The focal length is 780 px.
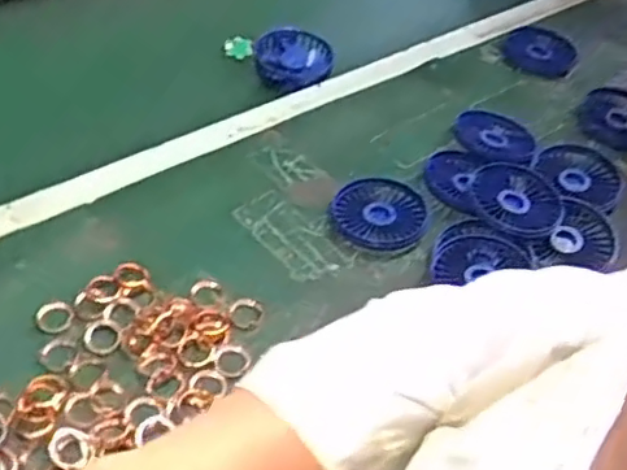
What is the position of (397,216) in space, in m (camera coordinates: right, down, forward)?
(0.077, -0.017, 0.719)

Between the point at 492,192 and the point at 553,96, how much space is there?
0.212 metres

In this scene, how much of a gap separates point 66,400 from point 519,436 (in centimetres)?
34.3

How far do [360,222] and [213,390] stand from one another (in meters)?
0.217

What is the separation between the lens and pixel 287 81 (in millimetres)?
903

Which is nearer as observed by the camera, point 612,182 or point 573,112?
point 612,182

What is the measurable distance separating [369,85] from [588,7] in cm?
40.8

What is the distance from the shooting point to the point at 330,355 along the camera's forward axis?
1.422 feet

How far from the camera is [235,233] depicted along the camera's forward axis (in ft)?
2.254

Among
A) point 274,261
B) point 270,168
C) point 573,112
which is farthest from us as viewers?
point 573,112

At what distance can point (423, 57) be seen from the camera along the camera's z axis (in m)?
0.920

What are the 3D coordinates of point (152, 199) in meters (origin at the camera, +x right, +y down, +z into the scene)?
(-0.144, -0.032, 0.698)

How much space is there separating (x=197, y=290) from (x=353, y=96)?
12.62 inches

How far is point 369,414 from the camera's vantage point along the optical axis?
1.341 feet

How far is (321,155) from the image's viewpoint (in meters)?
0.776

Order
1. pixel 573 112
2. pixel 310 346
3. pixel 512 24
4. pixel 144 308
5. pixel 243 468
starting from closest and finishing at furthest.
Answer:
pixel 243 468, pixel 310 346, pixel 144 308, pixel 573 112, pixel 512 24

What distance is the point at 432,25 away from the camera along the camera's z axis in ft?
5.240

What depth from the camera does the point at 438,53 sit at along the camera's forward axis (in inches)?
36.55

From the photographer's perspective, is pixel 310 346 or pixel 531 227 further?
pixel 531 227

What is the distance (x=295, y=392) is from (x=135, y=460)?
10.0 centimetres

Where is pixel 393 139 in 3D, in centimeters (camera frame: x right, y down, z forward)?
(8.2, -9.7, 79.8)

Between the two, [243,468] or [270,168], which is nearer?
[243,468]

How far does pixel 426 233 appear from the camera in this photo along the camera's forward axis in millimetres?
711
